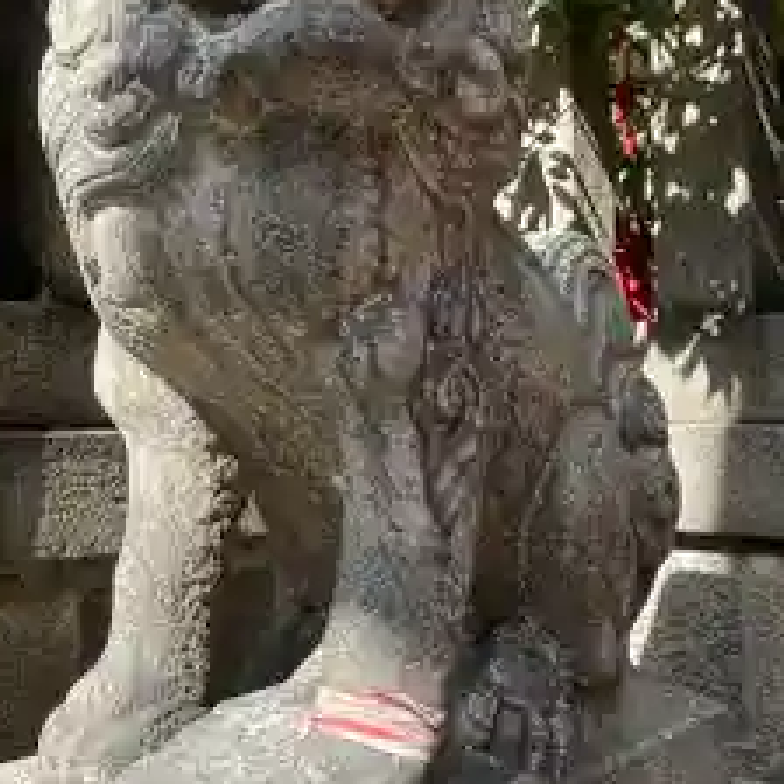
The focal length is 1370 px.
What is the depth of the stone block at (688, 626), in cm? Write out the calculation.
Edge pixels: (731, 558), (731, 720)
True span ≈ 29.1 cm
Span in the image = 720 - 558 = 162 px
Distance = focal length × true span / span in the image = 1370 × 29.1 / 162 = 246.1 cm
